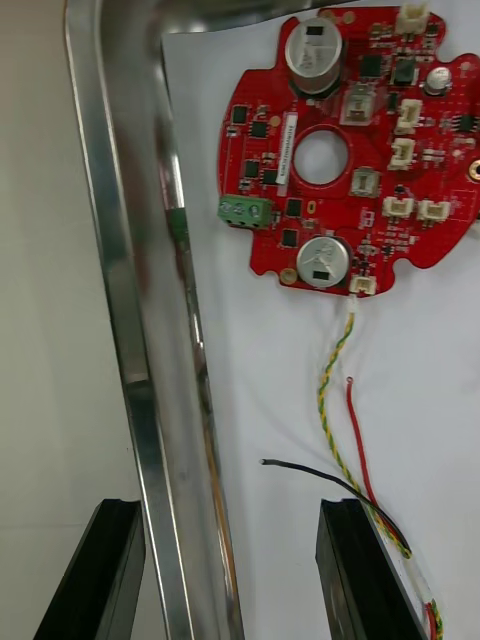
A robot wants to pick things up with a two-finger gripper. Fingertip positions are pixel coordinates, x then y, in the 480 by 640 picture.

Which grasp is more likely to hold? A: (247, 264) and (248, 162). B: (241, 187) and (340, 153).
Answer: A

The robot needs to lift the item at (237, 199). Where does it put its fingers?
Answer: [[244, 260], [251, 166]]

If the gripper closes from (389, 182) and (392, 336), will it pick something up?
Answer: No

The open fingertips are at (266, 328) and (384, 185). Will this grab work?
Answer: Yes

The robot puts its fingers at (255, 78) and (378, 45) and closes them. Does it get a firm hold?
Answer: Yes

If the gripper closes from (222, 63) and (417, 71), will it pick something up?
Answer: Yes

